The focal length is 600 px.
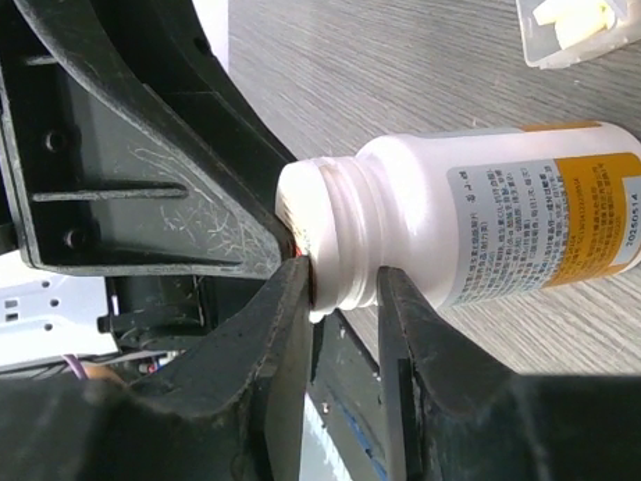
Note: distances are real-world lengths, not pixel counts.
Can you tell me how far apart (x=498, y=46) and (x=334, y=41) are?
0.171 m

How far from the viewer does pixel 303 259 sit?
0.475 ft

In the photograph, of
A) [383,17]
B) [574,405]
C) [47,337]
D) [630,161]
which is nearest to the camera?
[574,405]

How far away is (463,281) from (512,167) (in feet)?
0.108

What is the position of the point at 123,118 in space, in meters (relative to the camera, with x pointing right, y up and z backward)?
(-0.055, 0.034, -0.169)

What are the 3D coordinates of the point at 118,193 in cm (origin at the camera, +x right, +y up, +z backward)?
(-5.6, 1.3, -17.2)

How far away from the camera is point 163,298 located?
0.476 metres

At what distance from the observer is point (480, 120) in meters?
0.247

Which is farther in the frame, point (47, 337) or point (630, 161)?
point (47, 337)

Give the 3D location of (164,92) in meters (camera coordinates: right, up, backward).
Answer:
(-0.051, 0.049, -0.198)

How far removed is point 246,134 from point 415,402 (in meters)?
0.121

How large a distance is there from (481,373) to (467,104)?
195mm

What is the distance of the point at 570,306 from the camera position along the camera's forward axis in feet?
0.696

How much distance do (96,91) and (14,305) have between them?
354mm

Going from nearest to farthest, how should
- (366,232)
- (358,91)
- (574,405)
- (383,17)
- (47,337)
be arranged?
(574,405)
(366,232)
(383,17)
(358,91)
(47,337)

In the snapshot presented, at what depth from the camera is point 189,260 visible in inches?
6.80

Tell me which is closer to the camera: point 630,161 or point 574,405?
point 574,405

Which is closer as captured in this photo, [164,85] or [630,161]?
[630,161]

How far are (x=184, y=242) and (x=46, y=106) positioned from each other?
57 mm

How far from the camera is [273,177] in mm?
183

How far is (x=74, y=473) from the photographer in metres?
0.038

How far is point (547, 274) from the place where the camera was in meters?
0.161

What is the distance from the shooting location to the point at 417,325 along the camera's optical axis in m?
0.101
